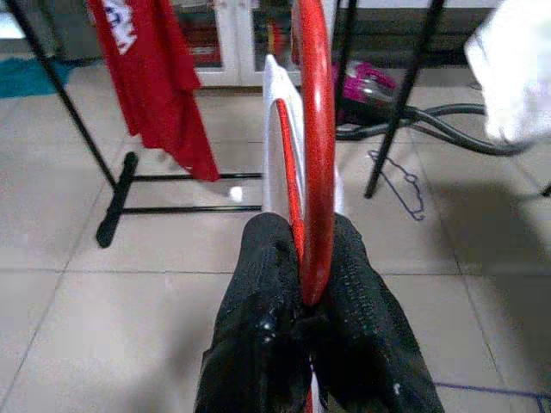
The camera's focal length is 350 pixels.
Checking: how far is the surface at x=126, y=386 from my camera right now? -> about 78.0 cm
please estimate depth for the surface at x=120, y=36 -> about 71.8 cm
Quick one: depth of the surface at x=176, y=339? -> about 83.7 cm
